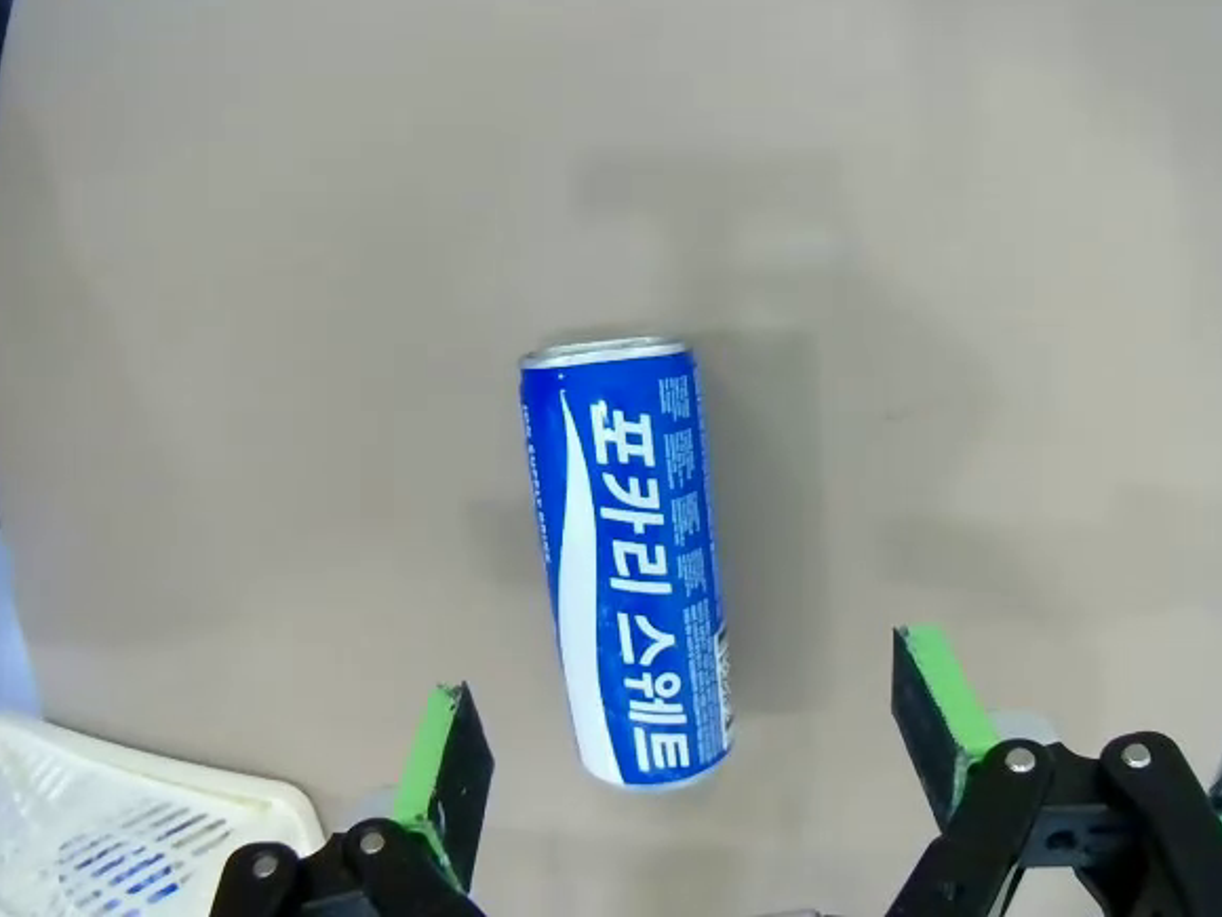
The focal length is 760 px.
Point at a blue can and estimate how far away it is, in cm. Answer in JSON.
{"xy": [614, 426], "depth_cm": 19.4}
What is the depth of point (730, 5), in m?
0.218
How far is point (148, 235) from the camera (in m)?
0.249
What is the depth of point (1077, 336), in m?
0.232
